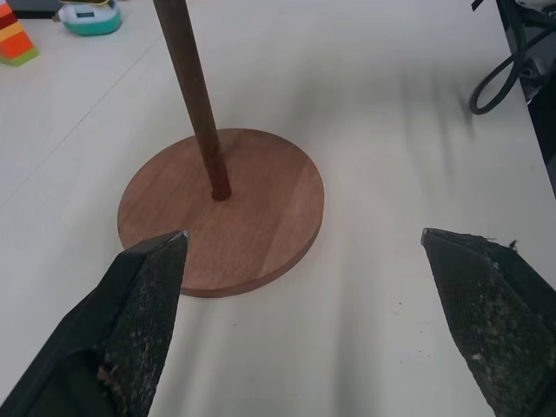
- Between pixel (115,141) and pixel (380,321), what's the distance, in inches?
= 10.3
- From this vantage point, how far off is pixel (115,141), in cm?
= 30.3
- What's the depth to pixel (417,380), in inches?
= 6.6
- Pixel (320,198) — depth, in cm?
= 23.1
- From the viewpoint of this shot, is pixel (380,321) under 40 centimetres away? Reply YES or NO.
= YES
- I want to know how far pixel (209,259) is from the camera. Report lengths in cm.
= 20.6
